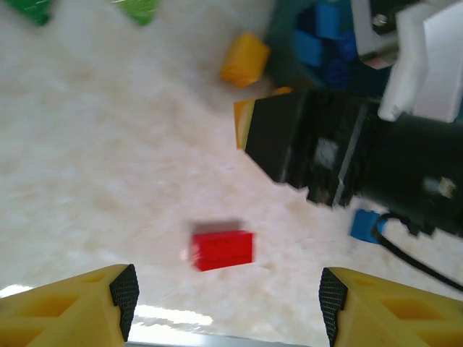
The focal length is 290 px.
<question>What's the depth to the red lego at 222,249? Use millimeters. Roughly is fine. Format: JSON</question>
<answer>{"answer_mm": 283}</answer>
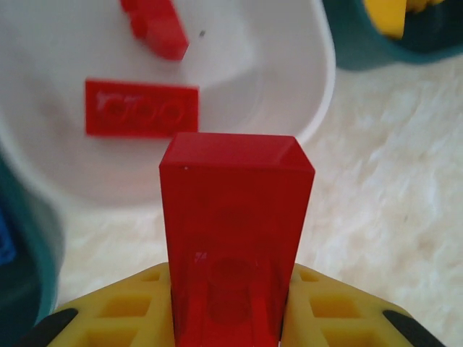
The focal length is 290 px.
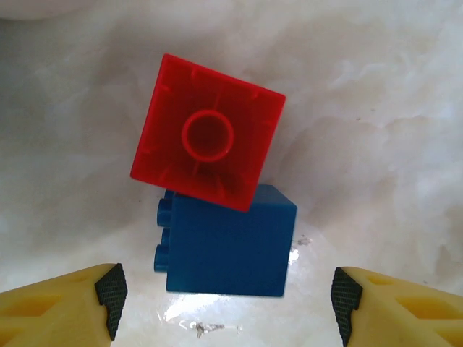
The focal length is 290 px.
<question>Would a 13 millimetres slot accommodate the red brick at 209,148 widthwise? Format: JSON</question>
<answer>{"answer": false}</answer>
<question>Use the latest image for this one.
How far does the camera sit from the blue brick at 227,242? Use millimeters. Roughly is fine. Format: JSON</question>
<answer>{"answer_mm": 87}</answer>
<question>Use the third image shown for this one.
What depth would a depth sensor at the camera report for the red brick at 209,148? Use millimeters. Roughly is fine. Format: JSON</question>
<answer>{"answer_mm": 74}</answer>
